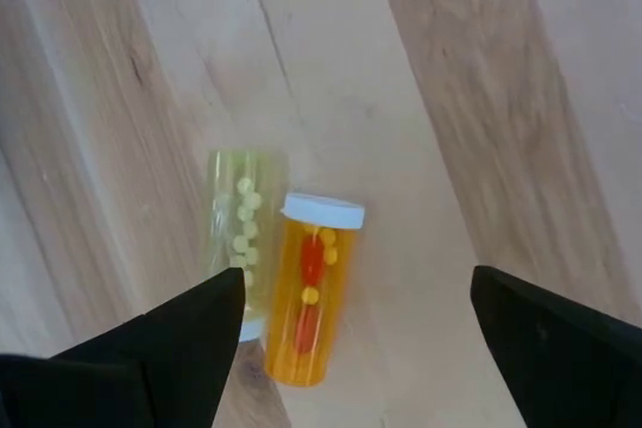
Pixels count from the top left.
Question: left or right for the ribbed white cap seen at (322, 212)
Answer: Left.

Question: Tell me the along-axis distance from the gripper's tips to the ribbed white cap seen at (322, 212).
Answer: Approx. 0.6 in.

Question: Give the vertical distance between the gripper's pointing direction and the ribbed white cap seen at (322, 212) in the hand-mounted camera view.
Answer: 0.6 in up.

